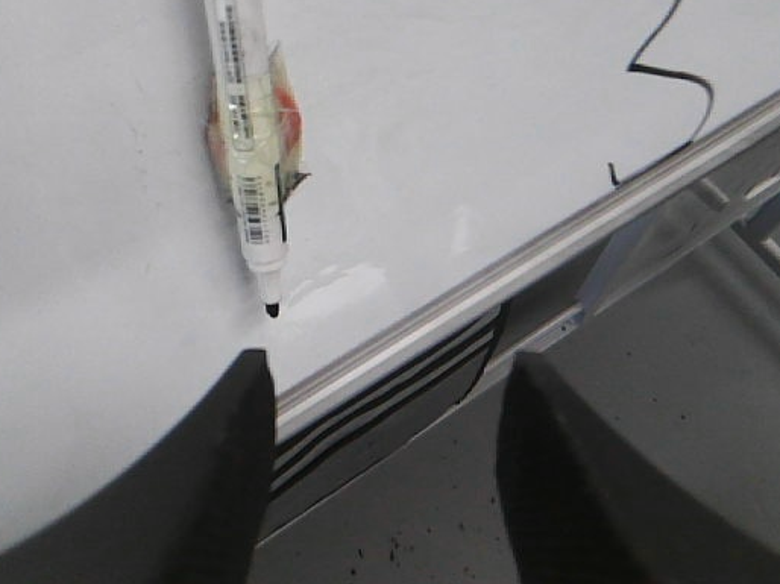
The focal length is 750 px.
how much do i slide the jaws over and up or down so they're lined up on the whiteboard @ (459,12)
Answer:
right by 0.026 metres and up by 0.039 metres
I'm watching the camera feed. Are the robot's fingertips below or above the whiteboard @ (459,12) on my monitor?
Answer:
below
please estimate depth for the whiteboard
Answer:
0.261 metres
